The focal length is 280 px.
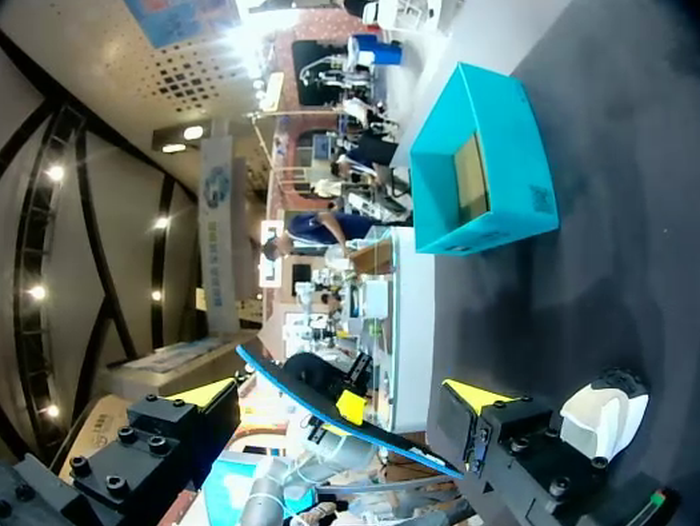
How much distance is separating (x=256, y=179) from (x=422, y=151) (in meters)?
6.81

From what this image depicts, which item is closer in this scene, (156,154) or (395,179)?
(395,179)

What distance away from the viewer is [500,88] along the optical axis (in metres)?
0.38

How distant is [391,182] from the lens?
10.019 feet

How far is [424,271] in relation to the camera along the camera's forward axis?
55.47 inches

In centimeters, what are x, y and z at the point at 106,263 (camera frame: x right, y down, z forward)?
(-486.7, -9.6, 404.7)

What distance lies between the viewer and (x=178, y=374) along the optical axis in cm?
447.3

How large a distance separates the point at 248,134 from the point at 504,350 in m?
6.95

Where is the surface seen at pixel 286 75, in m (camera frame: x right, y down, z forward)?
(-1.398, -4.314, 5.261)

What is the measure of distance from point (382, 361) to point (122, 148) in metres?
6.52

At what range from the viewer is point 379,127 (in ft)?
14.10

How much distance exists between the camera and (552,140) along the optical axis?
344 millimetres

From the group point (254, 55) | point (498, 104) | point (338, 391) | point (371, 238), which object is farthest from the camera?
point (254, 55)

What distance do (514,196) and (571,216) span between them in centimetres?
10.6

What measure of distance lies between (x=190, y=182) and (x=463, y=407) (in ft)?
25.23

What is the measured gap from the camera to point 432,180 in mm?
723

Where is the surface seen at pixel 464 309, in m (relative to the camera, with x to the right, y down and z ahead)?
(0.308, 0.119, 0.700)

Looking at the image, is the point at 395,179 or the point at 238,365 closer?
the point at 395,179

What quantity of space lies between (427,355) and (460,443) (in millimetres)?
1361

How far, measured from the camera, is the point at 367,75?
527.5 centimetres

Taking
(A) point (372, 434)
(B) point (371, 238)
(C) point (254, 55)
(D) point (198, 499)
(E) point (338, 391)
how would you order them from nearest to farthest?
(A) point (372, 434)
(E) point (338, 391)
(B) point (371, 238)
(D) point (198, 499)
(C) point (254, 55)

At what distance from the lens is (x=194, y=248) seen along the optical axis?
22.248 ft

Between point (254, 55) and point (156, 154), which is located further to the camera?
point (156, 154)
